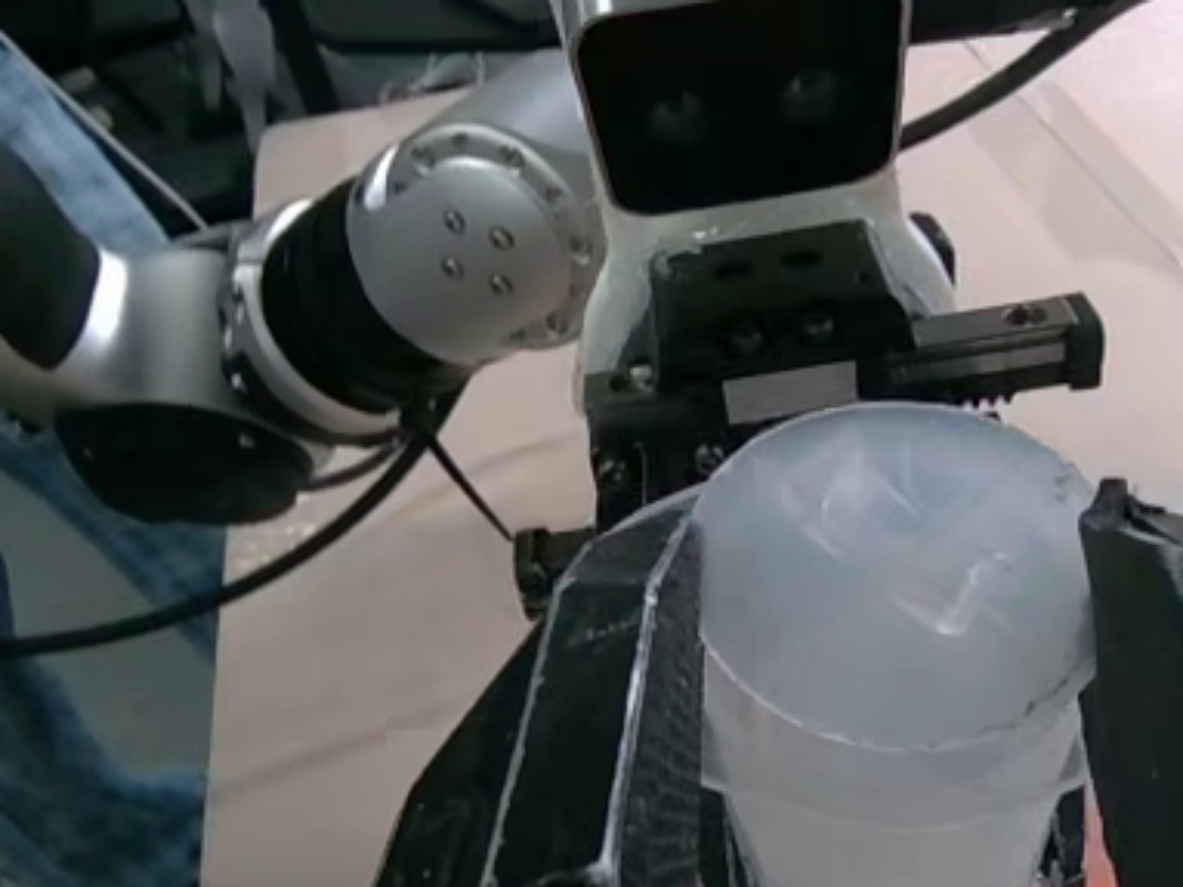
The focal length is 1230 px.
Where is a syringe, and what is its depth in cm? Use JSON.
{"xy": [894, 622], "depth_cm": 10.6}
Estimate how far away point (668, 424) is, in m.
0.17
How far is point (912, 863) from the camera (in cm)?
11.1
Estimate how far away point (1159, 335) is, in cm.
44.8
